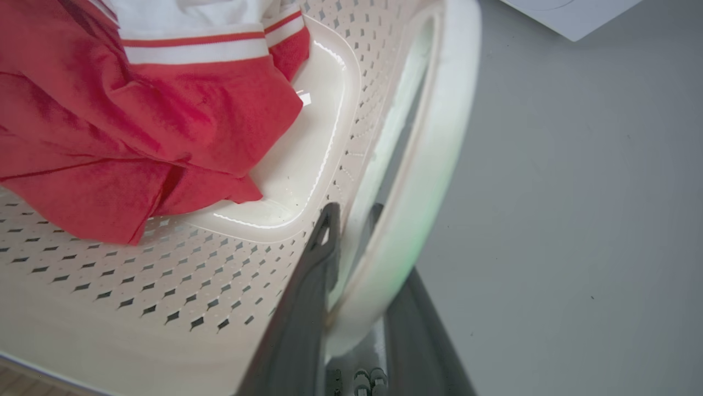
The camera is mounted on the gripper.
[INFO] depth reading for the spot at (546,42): 42.0 cm.
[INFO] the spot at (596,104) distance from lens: 42.4 cm.
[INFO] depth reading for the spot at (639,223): 42.2 cm.
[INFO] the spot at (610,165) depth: 42.4 cm.
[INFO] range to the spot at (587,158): 42.0 cm.
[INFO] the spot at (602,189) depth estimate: 42.2 cm.
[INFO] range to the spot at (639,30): 42.3 cm.
